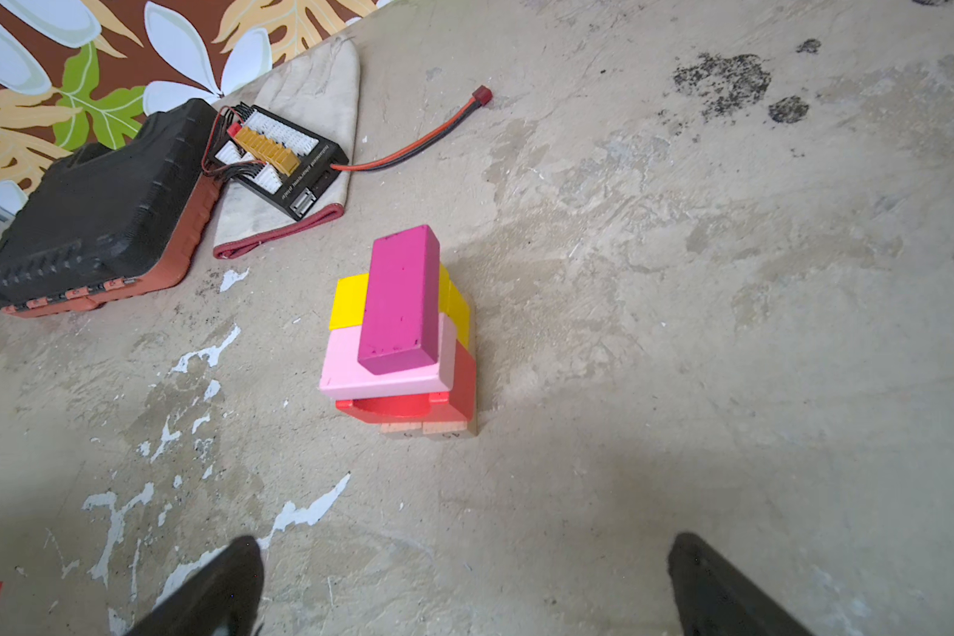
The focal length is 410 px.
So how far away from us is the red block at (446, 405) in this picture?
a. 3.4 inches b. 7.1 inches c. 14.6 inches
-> b
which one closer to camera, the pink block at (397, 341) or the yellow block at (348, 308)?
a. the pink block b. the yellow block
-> a
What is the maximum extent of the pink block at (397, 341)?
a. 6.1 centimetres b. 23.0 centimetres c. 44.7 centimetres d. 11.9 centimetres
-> a
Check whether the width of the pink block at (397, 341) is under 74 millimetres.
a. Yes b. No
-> a
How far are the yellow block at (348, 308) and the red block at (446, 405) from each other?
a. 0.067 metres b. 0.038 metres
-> a
